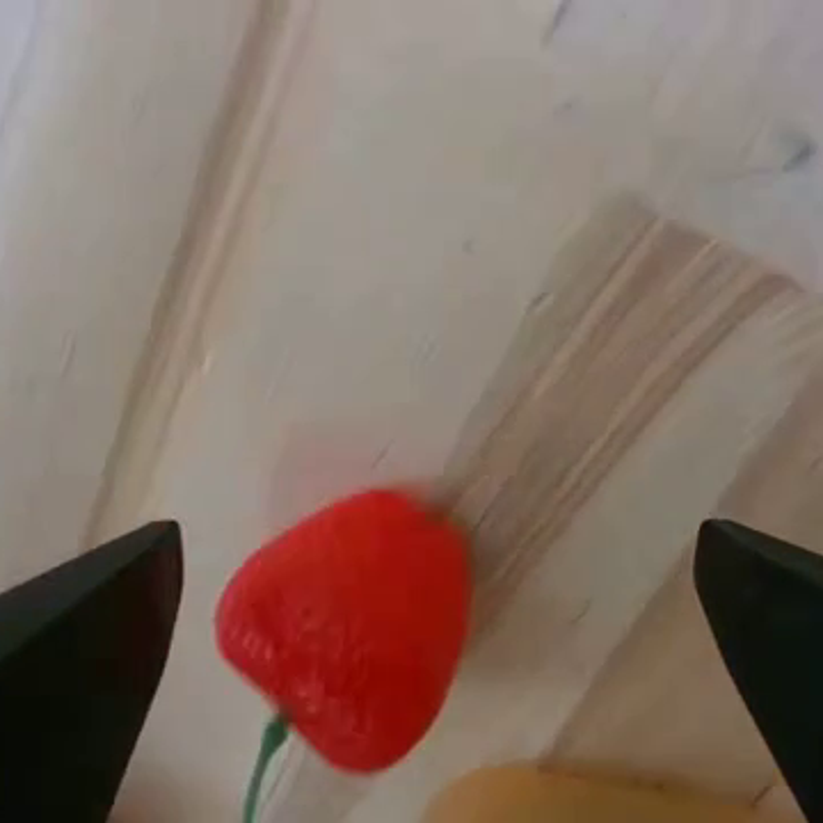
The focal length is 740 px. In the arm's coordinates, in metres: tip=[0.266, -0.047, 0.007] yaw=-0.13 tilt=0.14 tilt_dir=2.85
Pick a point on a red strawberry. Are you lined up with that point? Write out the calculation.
Red strawberry: at (348, 597)
Going straight down, the gripper lands at: (452, 484)
Gap right in the image ≈ -0.014 m
Gap up in the image ≈ -0.008 m
Image right, in the arm's axes = (cos(yaw), sin(yaw)) = (cos(-0.13), sin(-0.13)) = (0.992, -0.130)
Image up, in the arm's axes = (-sin(yaw), cos(yaw)) = (0.130, 0.992)
Move = gap right × image right + gap up × image up = -0.014 × (0.992, -0.130) + (-0.008) × (0.130, 0.992) = (-0.015, -0.006) m
New position = tip + move = (0.266, -0.047) + (-0.015, -0.006) = (0.251, -0.053) m
Distance to move = √((-0.015)² + (-0.006)²) = 0.016 m
Lined up (within 0.02 m)? 0.016 < 0.02, so yes
